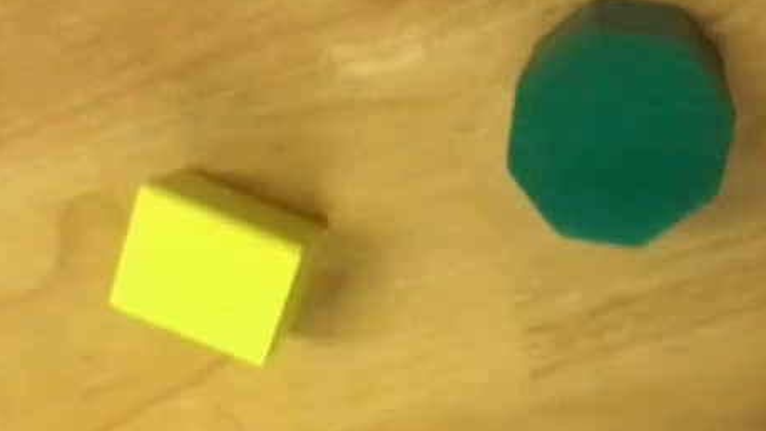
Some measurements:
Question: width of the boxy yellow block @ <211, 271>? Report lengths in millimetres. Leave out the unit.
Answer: 36

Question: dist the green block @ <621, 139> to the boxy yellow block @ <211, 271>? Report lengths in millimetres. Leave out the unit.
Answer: 86

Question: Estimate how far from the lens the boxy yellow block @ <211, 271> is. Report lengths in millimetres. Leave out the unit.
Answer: 243

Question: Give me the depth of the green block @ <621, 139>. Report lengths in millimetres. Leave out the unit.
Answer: 209

